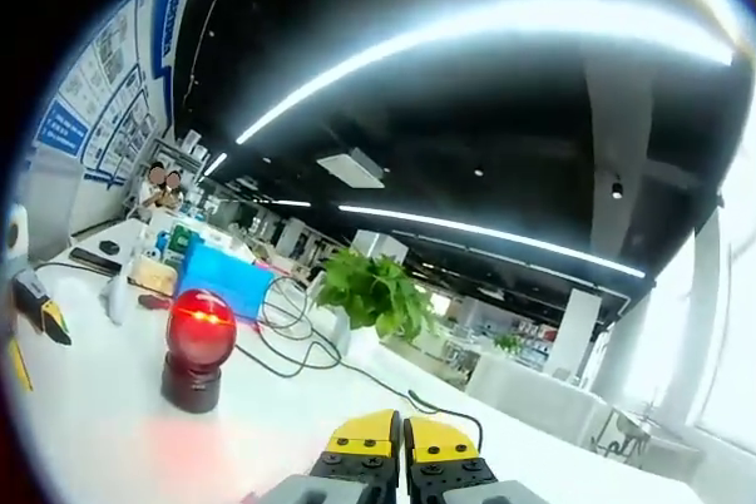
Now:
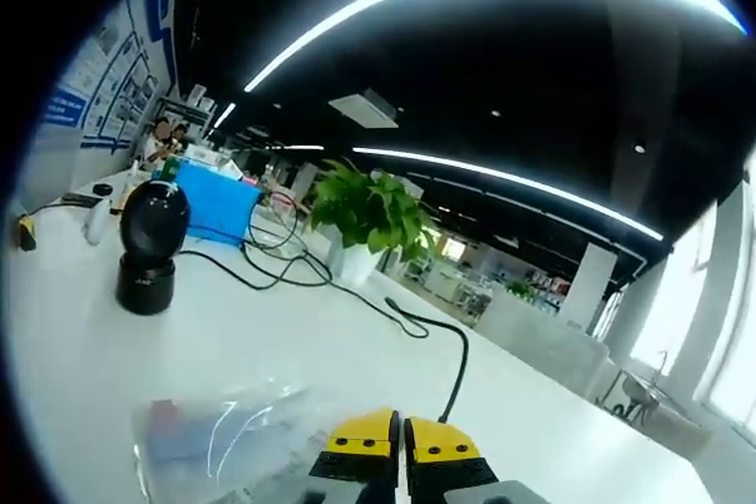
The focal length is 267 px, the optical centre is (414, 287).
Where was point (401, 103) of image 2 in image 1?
[388, 164]
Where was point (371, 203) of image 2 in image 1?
[376, 288]
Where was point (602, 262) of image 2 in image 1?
[587, 306]
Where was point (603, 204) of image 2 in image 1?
[584, 251]
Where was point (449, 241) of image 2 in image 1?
[434, 296]
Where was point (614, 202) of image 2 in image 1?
[595, 248]
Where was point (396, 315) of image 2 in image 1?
[405, 393]
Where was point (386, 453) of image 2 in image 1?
on the gripper
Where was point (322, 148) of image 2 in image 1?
[309, 205]
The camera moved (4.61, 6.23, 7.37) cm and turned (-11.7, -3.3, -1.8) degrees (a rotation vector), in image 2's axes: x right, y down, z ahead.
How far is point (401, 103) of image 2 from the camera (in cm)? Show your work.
In image 1: (388, 164)
Lens distortion: too large to triangulate
Depth by eye ~ 308.3 cm
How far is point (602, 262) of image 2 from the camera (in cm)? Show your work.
In image 1: (587, 306)
Lens distortion: too large to triangulate
Depth by eye ~ 416.0 cm
